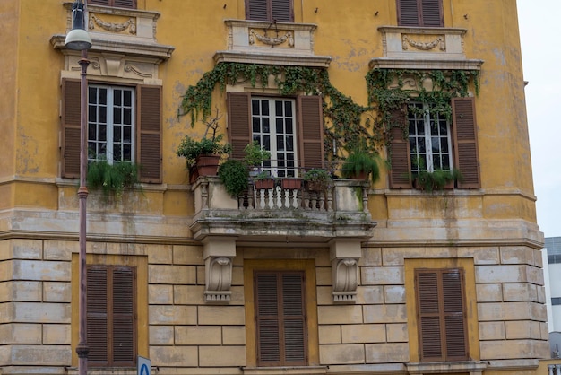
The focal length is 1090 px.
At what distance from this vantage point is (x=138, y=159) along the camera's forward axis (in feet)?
77.4

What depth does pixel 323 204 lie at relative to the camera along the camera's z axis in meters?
23.5

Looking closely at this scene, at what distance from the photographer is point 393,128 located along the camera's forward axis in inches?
993

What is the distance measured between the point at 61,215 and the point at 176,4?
5.59 metres

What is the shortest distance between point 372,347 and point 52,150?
8.16m

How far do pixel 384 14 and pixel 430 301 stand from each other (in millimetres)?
6897

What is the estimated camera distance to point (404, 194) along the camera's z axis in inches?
981

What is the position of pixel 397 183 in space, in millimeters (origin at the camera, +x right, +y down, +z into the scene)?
(2684, -93, 24922)

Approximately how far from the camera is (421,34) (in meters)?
25.8

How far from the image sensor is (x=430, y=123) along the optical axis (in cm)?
2561

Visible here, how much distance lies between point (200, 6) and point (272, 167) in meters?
4.08

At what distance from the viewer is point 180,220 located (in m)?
23.6

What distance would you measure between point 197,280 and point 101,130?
3.87 m

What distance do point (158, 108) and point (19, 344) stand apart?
234 inches

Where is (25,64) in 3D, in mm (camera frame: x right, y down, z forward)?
(-5437, -2628, 23156)

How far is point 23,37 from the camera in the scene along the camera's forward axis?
2328cm

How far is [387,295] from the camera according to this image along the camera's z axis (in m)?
24.3

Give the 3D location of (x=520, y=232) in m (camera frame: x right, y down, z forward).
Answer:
(5.53, 1.04, 25.03)
